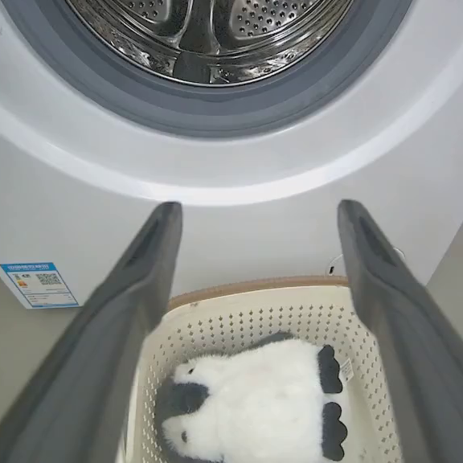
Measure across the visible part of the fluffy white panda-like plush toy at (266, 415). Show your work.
True size ~ 18.8 cm
Endpoints: (163, 447), (330, 397)
Size in the image = sqrt((330 - 163)**2 + (447 - 397)**2) = 174 px
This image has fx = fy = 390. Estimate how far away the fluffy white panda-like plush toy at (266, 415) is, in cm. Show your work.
Depth = focal length * true size / size in the image = 390 * 18.8 / 174 = 42.1 cm
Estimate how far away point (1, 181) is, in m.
0.405
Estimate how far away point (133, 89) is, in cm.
39.1
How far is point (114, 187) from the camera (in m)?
0.426
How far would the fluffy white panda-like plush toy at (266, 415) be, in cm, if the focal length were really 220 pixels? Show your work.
Depth = focal length * true size / size in the image = 220 * 18.8 / 174 = 23.8 cm
